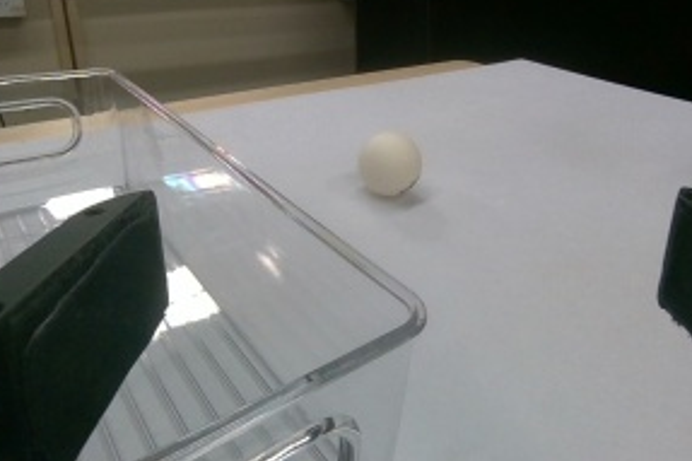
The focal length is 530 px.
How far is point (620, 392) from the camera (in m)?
0.198
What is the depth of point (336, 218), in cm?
30.5
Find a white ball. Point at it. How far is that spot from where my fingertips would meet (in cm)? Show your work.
Where the fingertips would meet: pixel (404, 211), depth ≈ 11.4 cm
White ball: pixel (389, 155), depth ≈ 31.3 cm
Ahead = object depth − fingertip depth = 31.3 − 11.4 = 19.9 cm
Right of the fingertips ≈ 0.8 cm
Down from the fingertips ≈ -2.0 cm
Distance = √(ahead² + right² + down²) = √(19.9² + 0.8² + (-2.0)²) = 20.0 cm
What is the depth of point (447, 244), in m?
0.285
